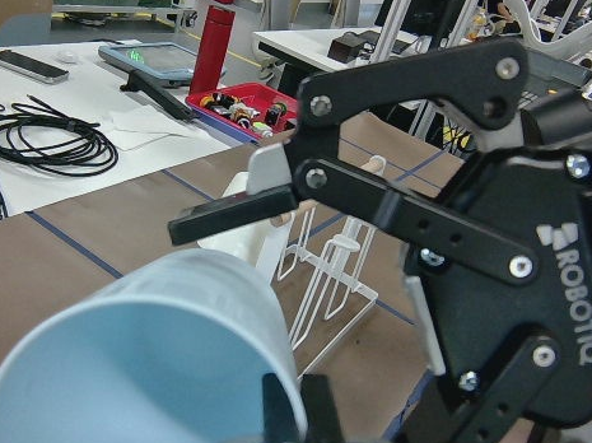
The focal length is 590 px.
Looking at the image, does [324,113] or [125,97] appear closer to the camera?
[324,113]

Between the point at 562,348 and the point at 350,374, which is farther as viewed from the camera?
the point at 350,374

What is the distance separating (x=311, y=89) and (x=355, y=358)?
53.6 centimetres

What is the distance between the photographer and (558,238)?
16.4 centimetres

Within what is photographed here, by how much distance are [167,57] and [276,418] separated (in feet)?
4.854

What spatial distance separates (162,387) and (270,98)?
1.354 m

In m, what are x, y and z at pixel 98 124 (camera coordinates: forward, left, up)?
(1.122, 0.384, 0.189)

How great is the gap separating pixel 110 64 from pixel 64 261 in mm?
912

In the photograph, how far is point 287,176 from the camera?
0.164 meters

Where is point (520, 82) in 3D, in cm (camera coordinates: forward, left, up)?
(16.2, -6.0, 3.8)

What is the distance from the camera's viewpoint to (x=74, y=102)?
46.27 inches

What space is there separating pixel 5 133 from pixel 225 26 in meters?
0.564

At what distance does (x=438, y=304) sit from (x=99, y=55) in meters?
1.431

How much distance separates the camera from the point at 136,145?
1093mm

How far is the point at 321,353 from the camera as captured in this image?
25.26 inches

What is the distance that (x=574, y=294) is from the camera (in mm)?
166

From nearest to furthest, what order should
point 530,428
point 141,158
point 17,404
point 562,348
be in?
point 17,404
point 562,348
point 530,428
point 141,158

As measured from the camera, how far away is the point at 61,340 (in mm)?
161

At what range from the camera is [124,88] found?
4.293 ft

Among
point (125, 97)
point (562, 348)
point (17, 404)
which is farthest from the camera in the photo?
point (125, 97)

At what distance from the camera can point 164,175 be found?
0.875 metres

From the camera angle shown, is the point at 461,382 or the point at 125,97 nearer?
the point at 461,382

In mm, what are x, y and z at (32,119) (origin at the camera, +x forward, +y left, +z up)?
(1032, 475, 185)
